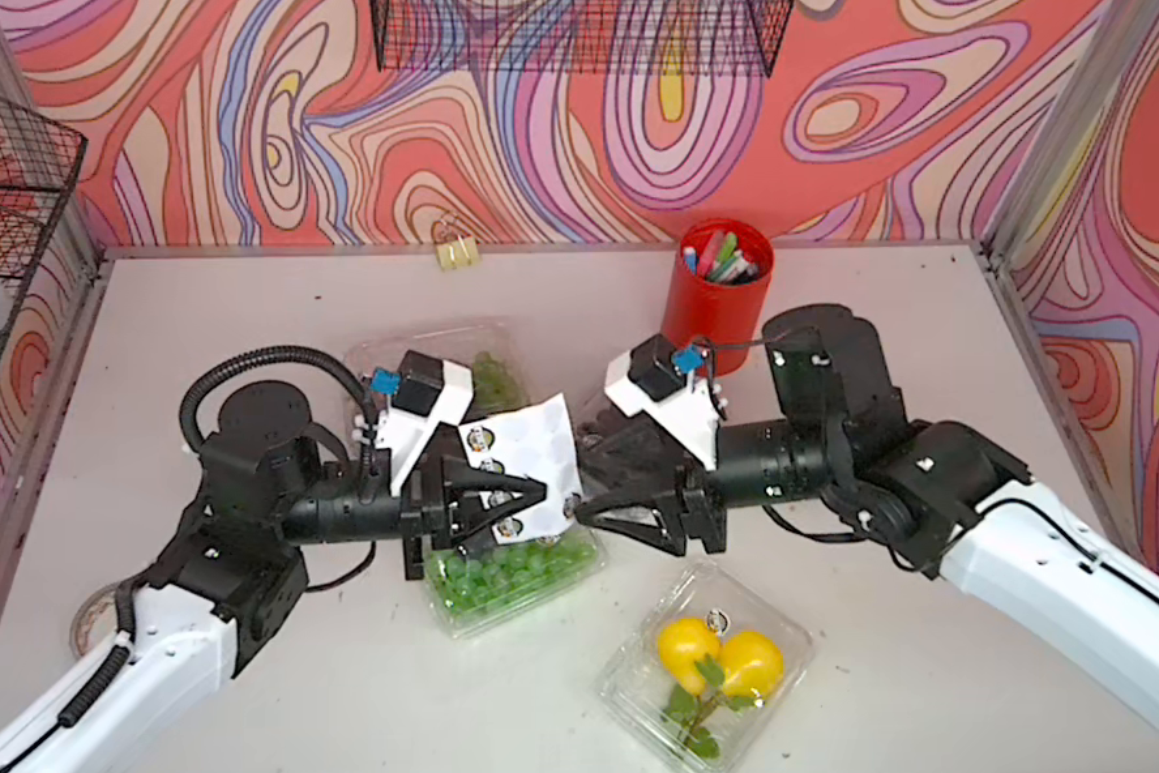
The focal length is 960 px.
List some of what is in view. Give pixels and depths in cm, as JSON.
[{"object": "clamshell with yellow fruit", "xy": [710, 671], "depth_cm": 82.6}, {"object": "yellow binder clip", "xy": [457, 252], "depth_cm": 120.3}]
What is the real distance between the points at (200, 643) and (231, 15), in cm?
71.2
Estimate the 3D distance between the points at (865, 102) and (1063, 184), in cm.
26.4
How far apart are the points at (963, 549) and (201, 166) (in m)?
0.95
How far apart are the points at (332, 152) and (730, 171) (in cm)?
48.9
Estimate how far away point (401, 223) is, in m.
1.24
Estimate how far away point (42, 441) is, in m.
1.08
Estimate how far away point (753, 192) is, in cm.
120.7
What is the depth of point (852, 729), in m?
0.91
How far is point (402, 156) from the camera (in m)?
1.16
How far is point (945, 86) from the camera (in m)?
1.09
